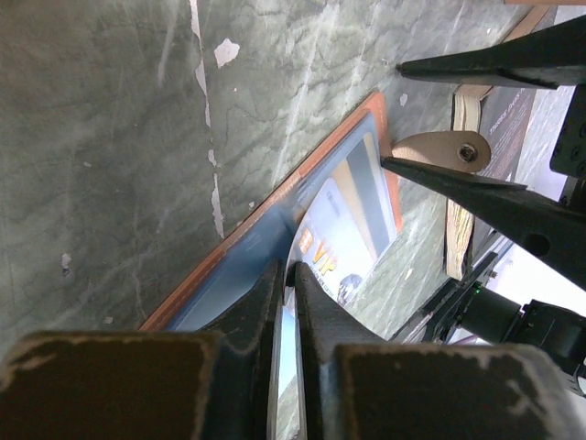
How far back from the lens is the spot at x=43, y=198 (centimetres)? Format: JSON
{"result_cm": 8.5}
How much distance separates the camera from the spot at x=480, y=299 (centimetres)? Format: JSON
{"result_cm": 45.1}
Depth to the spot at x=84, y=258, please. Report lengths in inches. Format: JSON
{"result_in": 3.9}
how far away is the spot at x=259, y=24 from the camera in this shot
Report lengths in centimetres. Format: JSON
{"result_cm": 10.8}
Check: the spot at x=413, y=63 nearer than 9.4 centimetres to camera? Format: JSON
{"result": false}
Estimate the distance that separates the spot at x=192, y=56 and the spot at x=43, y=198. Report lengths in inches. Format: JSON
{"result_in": 2.1}
